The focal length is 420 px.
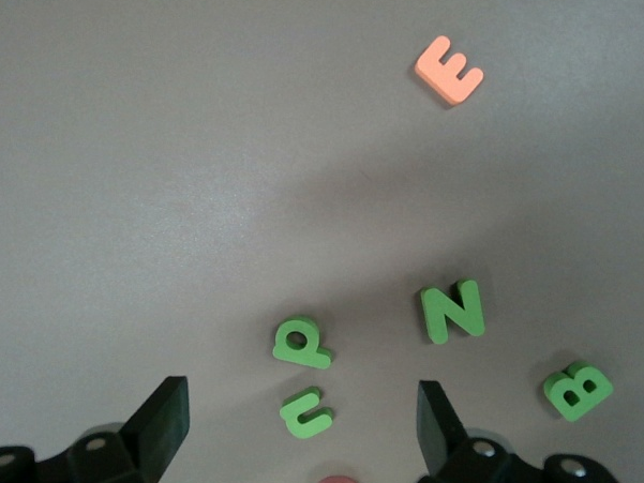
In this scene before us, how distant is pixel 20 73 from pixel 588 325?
34.0cm

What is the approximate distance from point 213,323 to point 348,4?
18.7 cm

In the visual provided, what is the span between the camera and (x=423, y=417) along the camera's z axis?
139 millimetres

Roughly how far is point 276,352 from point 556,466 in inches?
6.04

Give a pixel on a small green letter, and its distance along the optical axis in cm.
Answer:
(302, 416), 23.8 cm

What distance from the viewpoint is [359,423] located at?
9.40 inches

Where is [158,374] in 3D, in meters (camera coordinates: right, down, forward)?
(-0.094, 0.077, 0.239)

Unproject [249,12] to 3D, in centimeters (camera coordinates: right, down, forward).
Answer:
(-3.8, -12.0, 21.7)

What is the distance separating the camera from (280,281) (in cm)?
23.2

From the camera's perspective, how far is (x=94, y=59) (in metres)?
0.222

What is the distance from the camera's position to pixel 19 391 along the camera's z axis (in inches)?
9.53

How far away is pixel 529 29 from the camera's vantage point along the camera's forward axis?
21.4 centimetres

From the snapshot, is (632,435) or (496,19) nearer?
(496,19)

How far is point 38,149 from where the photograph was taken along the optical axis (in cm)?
22.8

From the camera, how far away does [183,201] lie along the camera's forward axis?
0.229 metres

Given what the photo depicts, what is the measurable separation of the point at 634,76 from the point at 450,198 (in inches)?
4.52
